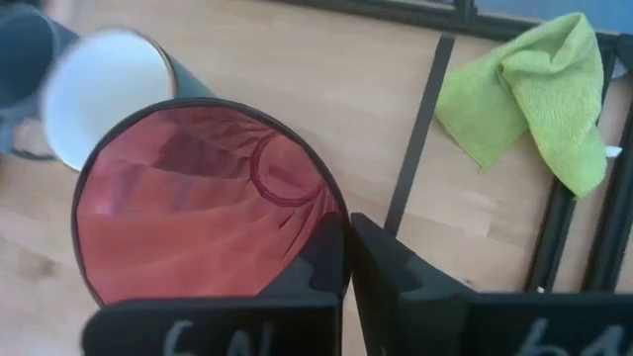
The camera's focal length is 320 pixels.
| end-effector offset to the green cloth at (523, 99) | 22.3 cm right, then 1.4 cm up, then 27.2 cm forward |
